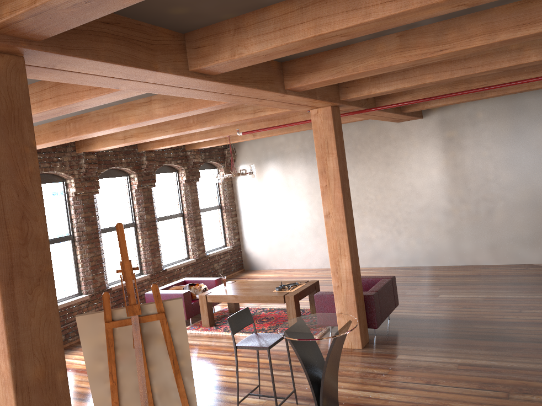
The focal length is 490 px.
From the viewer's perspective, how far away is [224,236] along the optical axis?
12.3 metres

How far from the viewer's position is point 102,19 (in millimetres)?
2794

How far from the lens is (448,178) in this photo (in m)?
9.92

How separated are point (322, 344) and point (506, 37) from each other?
14.5ft

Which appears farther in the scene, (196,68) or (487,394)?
(487,394)

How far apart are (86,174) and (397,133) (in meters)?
6.25

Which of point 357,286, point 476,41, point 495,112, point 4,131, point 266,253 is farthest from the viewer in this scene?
point 266,253

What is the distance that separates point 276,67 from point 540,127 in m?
6.63

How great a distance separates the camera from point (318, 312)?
6.83 metres

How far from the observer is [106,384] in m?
3.43

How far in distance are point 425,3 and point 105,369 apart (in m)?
3.08

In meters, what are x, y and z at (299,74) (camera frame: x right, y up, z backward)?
(0.27, 1.22, -4.61)

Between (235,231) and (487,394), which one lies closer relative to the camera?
(487,394)

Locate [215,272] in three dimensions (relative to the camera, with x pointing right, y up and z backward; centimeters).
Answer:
(-130, -163, -1160)

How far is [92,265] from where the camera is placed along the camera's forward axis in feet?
28.1

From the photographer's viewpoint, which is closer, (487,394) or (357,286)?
(487,394)

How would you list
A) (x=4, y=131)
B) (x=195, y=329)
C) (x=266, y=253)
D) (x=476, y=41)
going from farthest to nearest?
1. (x=266, y=253)
2. (x=195, y=329)
3. (x=476, y=41)
4. (x=4, y=131)

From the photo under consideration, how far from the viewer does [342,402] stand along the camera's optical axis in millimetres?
4901

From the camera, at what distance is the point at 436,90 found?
6.80 meters

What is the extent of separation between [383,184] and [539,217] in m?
3.03

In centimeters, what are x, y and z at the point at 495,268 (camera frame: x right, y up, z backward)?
(428, -125, -936)

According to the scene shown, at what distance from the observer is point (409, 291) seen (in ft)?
28.2

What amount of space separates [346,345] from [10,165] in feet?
16.2
